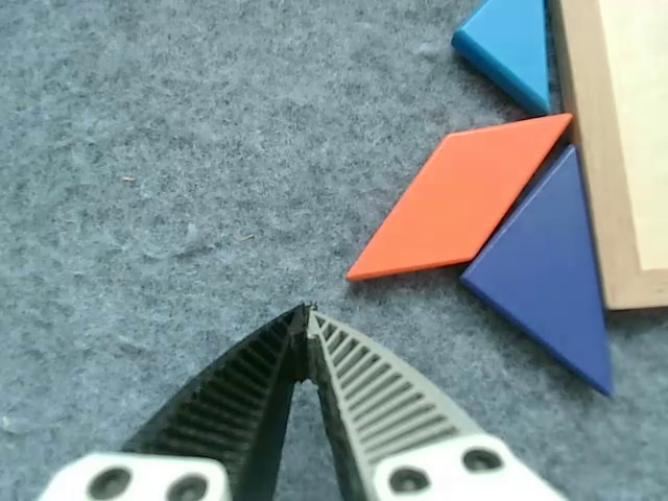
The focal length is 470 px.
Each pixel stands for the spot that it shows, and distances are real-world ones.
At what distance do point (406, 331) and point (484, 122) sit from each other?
0.210 ft

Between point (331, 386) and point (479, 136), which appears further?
point (479, 136)

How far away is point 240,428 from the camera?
8.6 centimetres

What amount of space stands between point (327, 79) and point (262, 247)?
0.178ft

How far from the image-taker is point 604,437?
124 millimetres

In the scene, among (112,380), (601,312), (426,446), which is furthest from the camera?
(112,380)

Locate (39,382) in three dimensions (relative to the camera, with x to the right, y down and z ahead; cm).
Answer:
(-9.0, 4.0, 14.5)

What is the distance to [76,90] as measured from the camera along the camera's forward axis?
15.3cm

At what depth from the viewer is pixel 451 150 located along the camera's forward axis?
127 millimetres

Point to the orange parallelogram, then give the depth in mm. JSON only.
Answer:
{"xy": [459, 198], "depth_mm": 125}

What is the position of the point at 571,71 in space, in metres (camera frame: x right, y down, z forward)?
(0.063, -0.048, 0.126)

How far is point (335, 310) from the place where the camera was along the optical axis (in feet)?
0.446

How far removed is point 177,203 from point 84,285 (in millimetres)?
39

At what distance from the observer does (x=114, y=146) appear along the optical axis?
0.149m

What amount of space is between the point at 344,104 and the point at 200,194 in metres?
0.051

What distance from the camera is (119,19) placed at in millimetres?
153

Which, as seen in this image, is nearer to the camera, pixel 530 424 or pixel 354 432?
pixel 354 432

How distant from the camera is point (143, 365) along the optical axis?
0.141 meters
